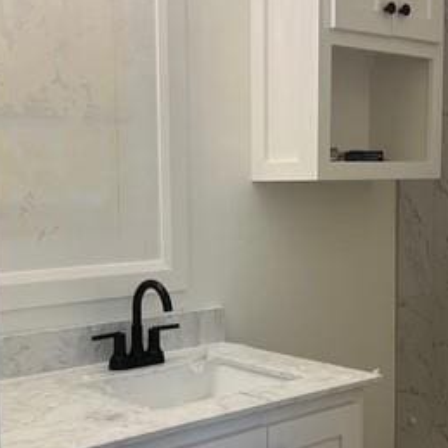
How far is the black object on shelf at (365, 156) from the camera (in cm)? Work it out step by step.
Edges: (342, 155), (384, 155)
Physical size ≈ 12.5 cm
Apparent size = 384 - 342 = 42 px
Focal length ≈ 860 px
Distance = focal length × physical size / apparent size = 860 × 12.5 / 42 = 256.0 cm
